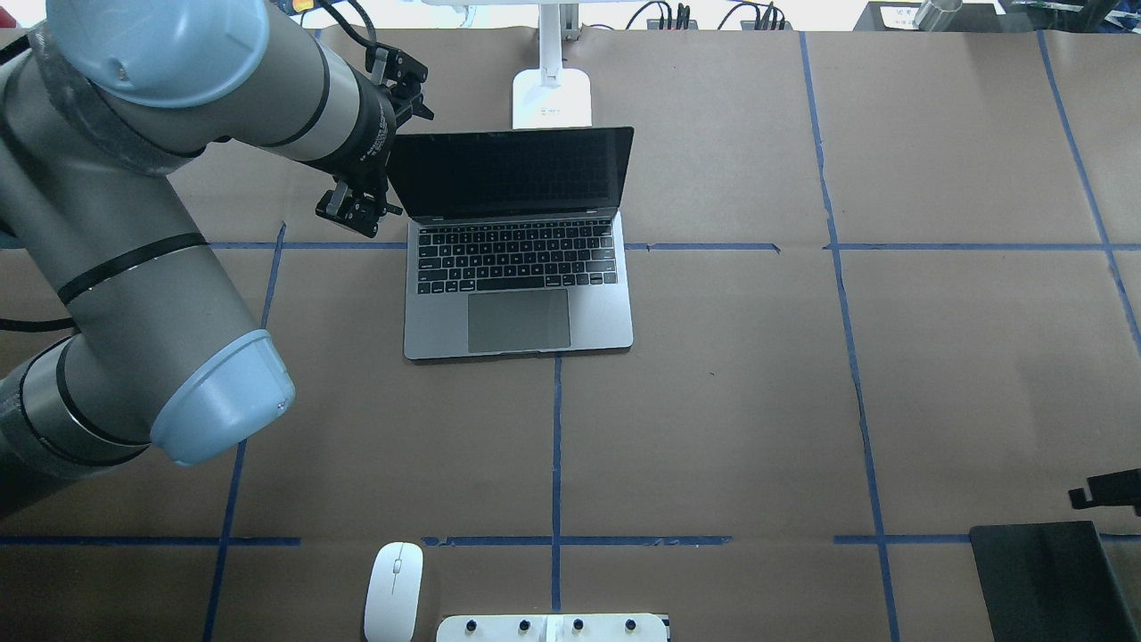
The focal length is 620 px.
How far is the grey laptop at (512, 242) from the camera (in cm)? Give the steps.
Endpoints: (405, 245), (618, 239)
Actual size ≈ 30.3 cm
Apparent size = sqrt((618 - 405)^2 + (245 - 239)^2) = 213 px
Distance = focal length * actual size / apparent size = 620 * 30.3 / 213 = 88.2 cm
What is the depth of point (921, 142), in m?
0.968
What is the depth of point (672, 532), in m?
0.762
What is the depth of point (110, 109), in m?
0.291
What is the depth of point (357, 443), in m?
0.796
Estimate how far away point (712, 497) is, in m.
0.778
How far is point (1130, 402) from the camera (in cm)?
82.4
